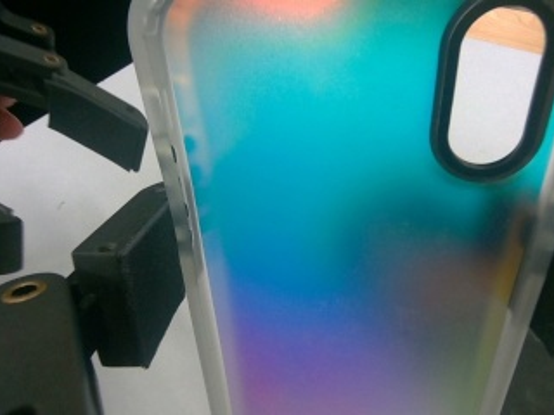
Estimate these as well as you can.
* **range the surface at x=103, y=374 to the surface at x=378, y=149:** 9.1 inches
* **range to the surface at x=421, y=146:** 2.6 inches
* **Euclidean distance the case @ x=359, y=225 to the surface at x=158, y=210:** 1.6 inches
